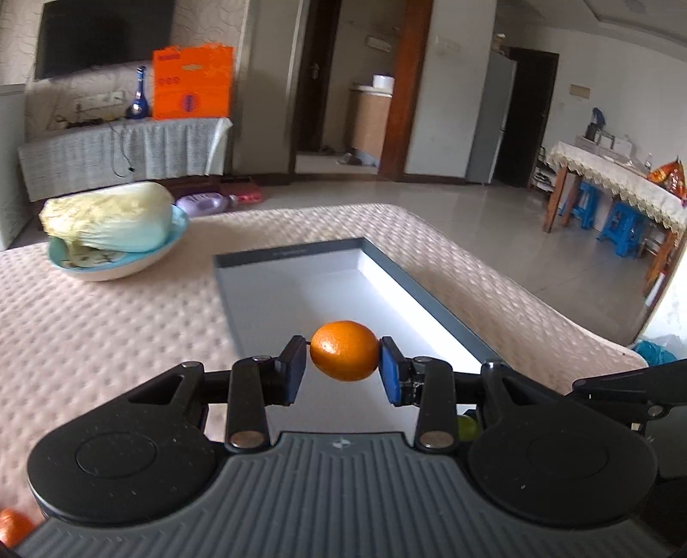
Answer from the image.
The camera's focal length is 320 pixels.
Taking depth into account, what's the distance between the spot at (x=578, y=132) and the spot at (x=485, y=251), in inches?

about 114.6 inches

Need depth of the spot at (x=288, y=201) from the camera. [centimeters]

about 196.9 centimeters

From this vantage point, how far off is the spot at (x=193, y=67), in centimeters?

about 120.1 centimeters

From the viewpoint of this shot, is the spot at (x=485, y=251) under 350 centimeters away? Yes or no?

yes

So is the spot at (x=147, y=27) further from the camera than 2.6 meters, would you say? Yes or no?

no

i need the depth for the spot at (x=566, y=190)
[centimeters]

about 258.3 centimeters

